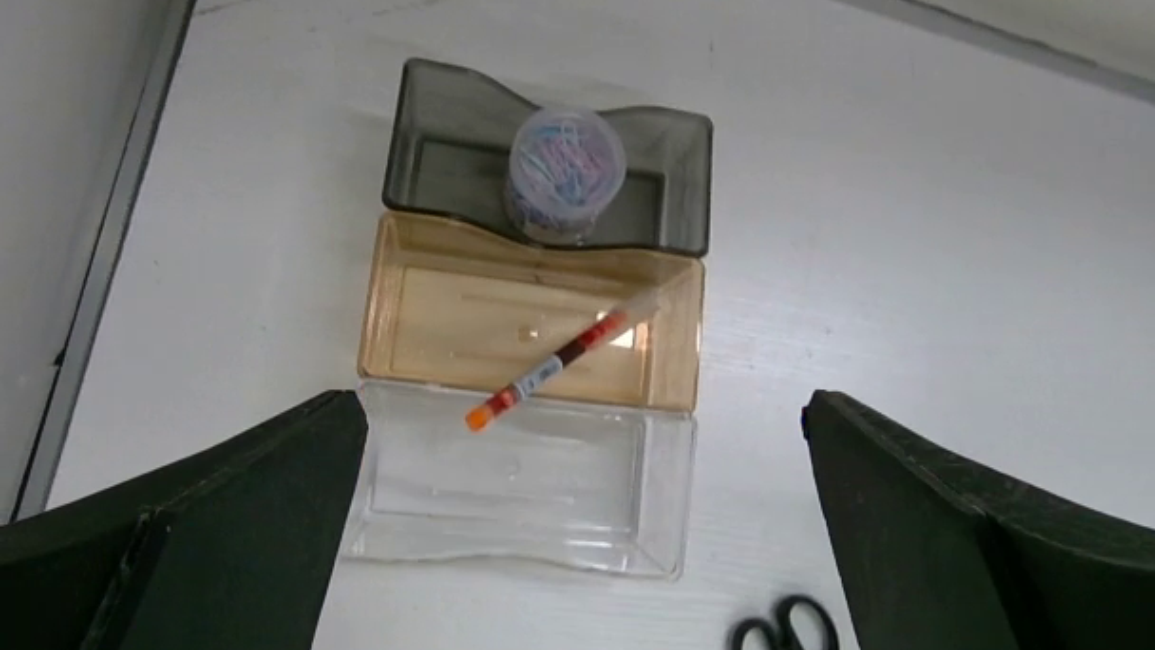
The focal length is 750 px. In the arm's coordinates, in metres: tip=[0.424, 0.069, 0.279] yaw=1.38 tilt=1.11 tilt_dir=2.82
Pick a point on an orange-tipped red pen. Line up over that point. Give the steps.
Orange-tipped red pen: at (561, 362)
Going straight down, the gripper lands at: (488, 450)
Gap right in the picture ≈ 0.032 m
Gap up in the picture ≈ 0.043 m
Picture right, in the arm's axes = (cos(yaw), sin(yaw)) = (cos(1.38), sin(1.38)) = (0.190, 0.982)
Picture up, in the arm's axes = (-sin(yaw), cos(yaw)) = (-0.982, 0.190)
Move = gap right × picture right + gap up × picture up = 0.032 × (0.190, 0.982) + 0.043 × (-0.982, 0.190) = (-0.036, 0.040) m
Goal = tip + move = (0.424, 0.069) + (-0.036, 0.040) = (0.388, 0.109) m
Length of the move = √((-0.036)² + 0.040²) = 0.054 m
Lined up to begin with (within 0.02 m)? 0.054 ≥ 0.02, so no
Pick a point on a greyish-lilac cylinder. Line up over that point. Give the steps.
Greyish-lilac cylinder: at (565, 172)
Going straight down, the gripper lands at: (488, 450)
Gap right in the picture ≈ 0.032 m
Gap up in the picture ≈ 0.140 m
Picture right, in the arm's axes = (cos(yaw), sin(yaw)) = (cos(1.38), sin(1.38)) = (0.190, 0.982)
Picture up, in the arm's axes = (-sin(yaw), cos(yaw)) = (-0.982, 0.190)
Move = gap right × picture right + gap up × picture up = 0.032 × (0.190, 0.982) + 0.140 × (-0.982, 0.190) = (-0.131, 0.058) m
Goal = tip + move = (0.424, 0.069) + (-0.131, 0.058) = (0.293, 0.127) m
Length of the move = √((-0.131)² + 0.058²) = 0.143 m
Lined up to begin with (within 0.02 m)? 0.143 ≥ 0.02, so no
